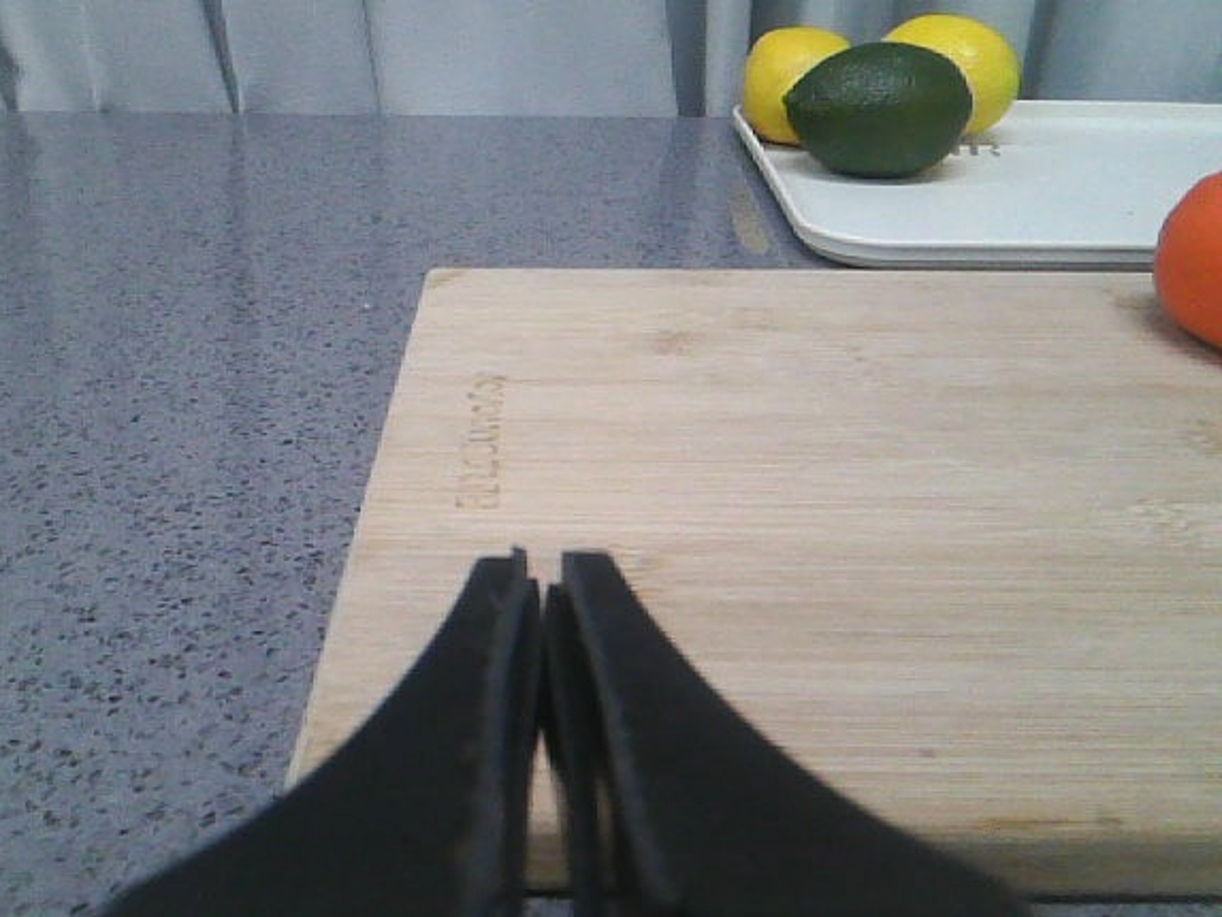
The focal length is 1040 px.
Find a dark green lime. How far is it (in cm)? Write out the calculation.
Location: (883, 107)
Endpoints: (788, 109), (971, 109)
Size in pixels = 971 - 788 = 183 px
Real size ≈ 8.4 cm
Depth = focal length * real size / size in pixels = 1040 * 8.4 / 183 = 47.7 cm
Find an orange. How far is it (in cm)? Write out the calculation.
Location: (1191, 233)
Endpoints: (1187, 190), (1187, 331)
Size in pixels = 331 - 190 = 141 px
Real size ≈ 4.3 cm
Depth = focal length * real size / size in pixels = 1040 * 4.3 / 141 = 31.7 cm
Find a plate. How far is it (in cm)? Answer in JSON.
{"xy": [1067, 186], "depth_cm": 52.0}
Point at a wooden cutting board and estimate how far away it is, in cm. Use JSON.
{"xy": [911, 506], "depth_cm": 24.1}
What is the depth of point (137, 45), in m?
0.643
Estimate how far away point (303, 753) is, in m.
0.174
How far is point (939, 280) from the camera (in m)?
0.368
